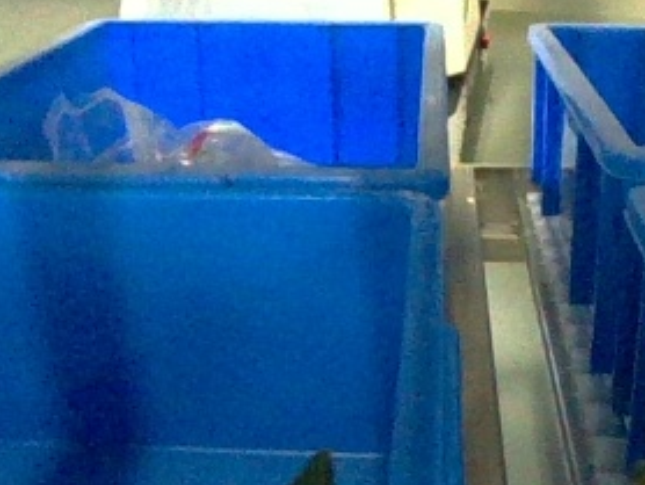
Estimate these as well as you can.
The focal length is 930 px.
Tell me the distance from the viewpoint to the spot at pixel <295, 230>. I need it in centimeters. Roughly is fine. Depth: 49 cm.
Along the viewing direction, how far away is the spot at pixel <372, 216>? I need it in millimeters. 480 mm.
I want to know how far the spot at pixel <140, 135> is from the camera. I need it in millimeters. The camera is 731 mm from the spot at pixel <140, 135>.
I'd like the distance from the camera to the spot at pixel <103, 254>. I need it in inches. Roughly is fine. About 20 in.
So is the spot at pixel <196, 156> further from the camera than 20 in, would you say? yes
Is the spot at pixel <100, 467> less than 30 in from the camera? yes
